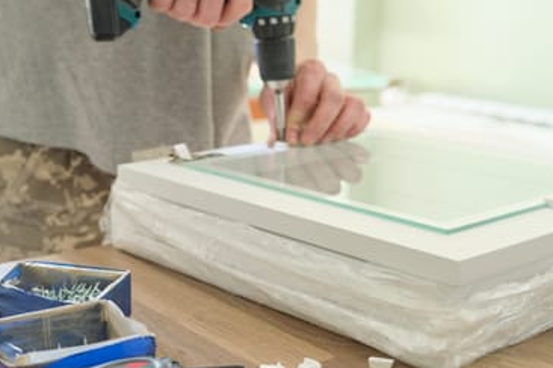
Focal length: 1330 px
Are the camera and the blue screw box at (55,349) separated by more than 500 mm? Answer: yes
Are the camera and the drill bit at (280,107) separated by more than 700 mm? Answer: yes
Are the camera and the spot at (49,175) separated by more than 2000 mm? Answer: no
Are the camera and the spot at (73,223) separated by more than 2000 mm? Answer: no
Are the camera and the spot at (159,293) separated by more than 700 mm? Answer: yes
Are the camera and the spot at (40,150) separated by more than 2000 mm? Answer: no
